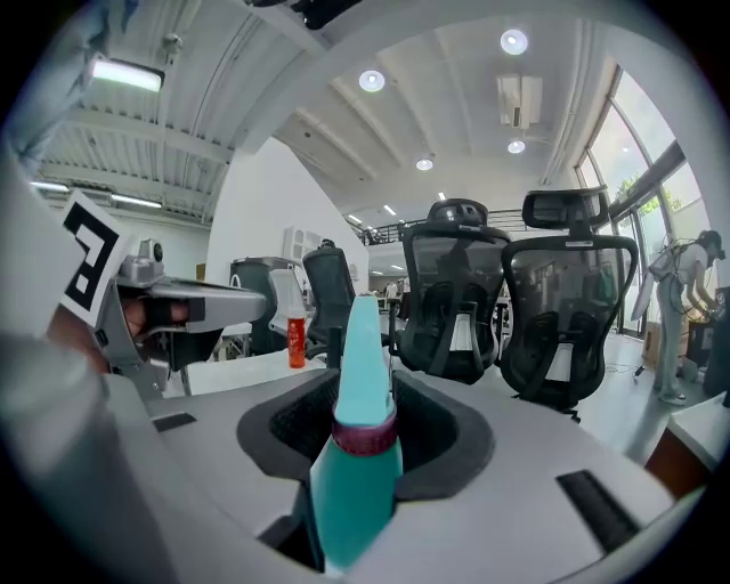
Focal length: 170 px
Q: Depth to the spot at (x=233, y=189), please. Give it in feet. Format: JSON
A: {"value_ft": 5.0}
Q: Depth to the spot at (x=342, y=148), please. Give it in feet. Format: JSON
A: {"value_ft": 15.7}
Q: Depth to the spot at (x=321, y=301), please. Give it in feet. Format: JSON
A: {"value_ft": 3.9}
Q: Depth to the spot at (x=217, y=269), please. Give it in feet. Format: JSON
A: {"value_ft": 4.8}
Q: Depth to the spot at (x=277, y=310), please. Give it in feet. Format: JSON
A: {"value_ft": 5.0}
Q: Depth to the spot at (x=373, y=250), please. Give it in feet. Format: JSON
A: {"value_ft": 19.8}
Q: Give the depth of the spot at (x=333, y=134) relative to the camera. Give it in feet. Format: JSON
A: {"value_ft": 14.3}
